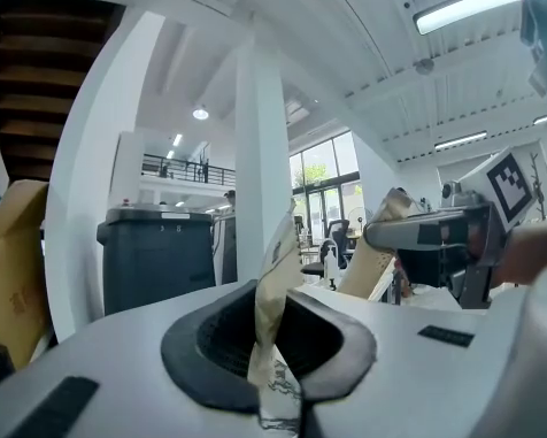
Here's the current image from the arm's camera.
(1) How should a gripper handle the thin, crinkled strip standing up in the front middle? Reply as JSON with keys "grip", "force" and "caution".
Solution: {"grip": "pinch it gently across its narrow width", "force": "low", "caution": "it looks thin and may crumple or tear, so move slowly"}
(2) Which would the camera see as farther away: the spot at pixel (163, 246) or the point located at (275, 286)?
Solution: the spot at pixel (163, 246)
(3) How far is the point located at (275, 286) to the spot at pixel (355, 104)?
Solution: 2.66 m
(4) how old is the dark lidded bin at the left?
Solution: Can't tell the bin's age from a photo.
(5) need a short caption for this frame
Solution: Wrist view across a white table in a bright, high-ceilinged workspace
(6) Next: the spot at pixel (302, 68) or the spot at pixel (341, 154), which is closer to the camera?
Solution: the spot at pixel (302, 68)
